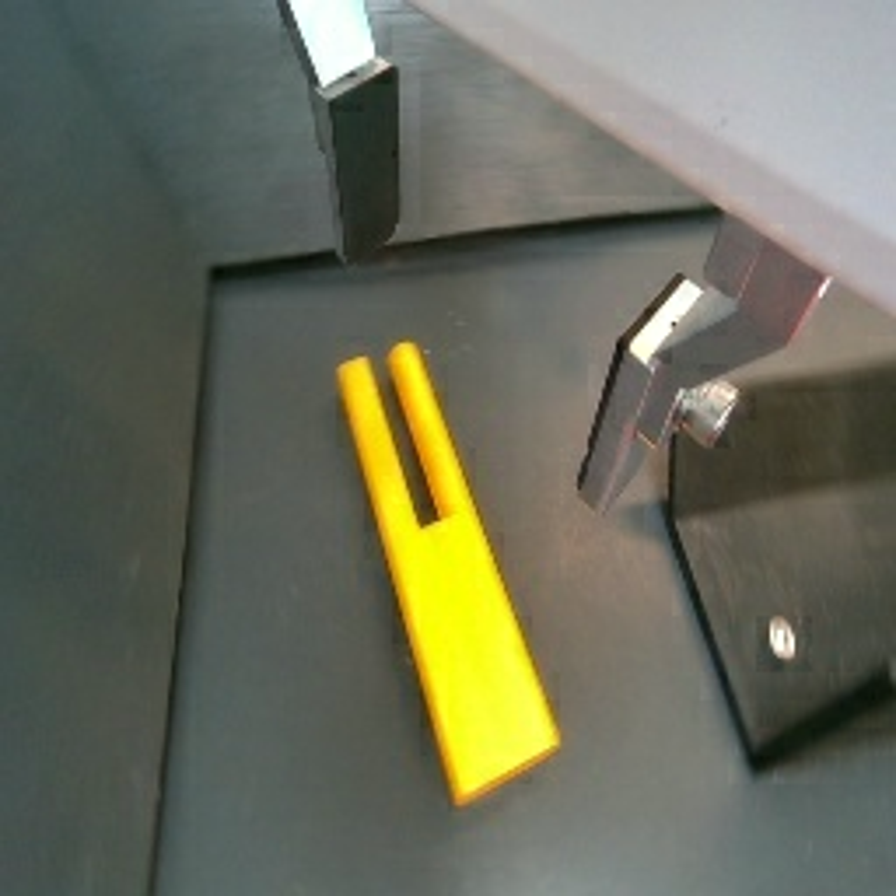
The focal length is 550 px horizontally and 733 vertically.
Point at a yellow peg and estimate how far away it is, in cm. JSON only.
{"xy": [488, 705], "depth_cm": 19.1}
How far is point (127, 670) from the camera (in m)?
0.189
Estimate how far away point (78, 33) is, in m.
0.270
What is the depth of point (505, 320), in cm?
29.2
